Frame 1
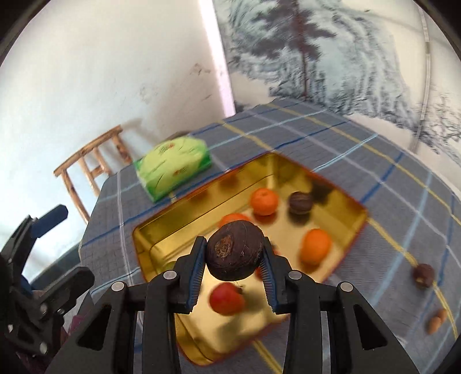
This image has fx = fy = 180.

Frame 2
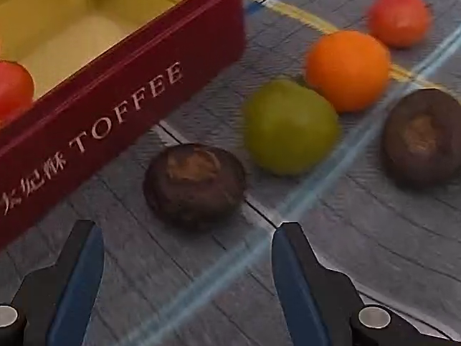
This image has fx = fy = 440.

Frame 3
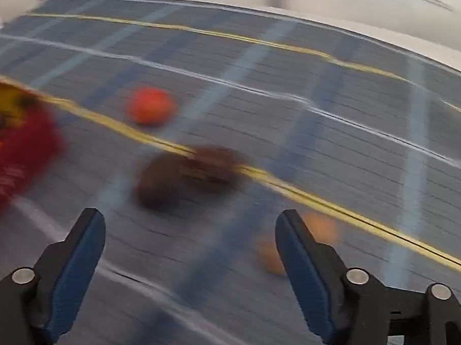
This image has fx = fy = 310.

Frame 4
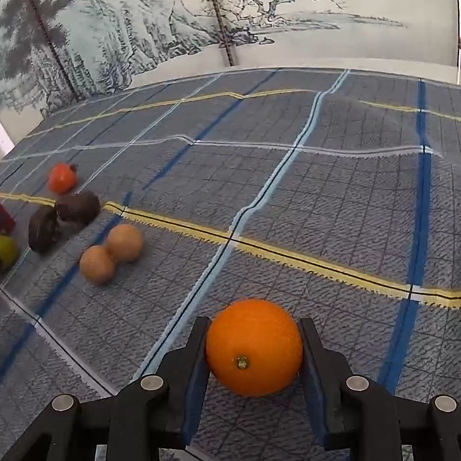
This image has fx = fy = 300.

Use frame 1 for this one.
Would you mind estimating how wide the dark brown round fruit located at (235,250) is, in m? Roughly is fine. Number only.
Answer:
0.04
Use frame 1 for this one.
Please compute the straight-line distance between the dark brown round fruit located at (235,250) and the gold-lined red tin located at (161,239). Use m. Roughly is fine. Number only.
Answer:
0.17
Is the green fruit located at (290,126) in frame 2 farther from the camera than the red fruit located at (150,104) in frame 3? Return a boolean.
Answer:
false
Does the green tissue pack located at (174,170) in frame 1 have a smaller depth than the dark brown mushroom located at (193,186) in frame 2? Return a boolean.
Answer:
false
